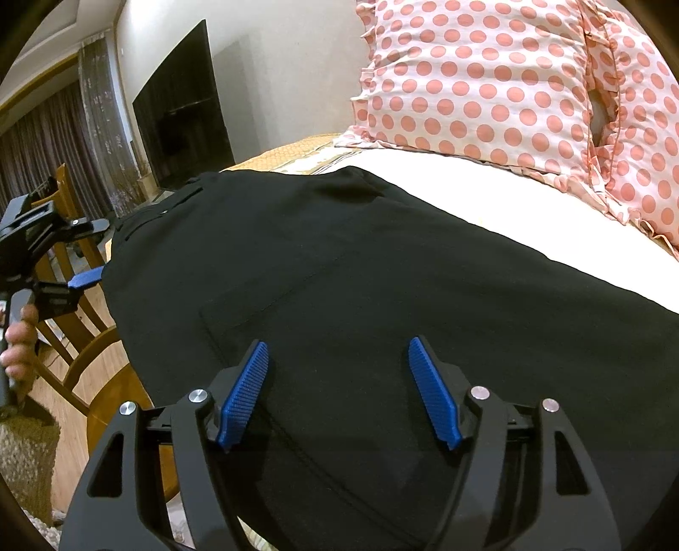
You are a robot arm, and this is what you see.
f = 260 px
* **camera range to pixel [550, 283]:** 12.1 centimetres
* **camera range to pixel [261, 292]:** 15.8 centimetres
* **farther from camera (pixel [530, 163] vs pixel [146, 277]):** pixel [530, 163]
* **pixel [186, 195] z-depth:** 30.6 centimetres
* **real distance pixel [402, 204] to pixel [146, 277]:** 23.4 centimetres
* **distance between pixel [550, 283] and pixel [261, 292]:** 18.1 centimetres
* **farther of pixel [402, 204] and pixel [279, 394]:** pixel [402, 204]
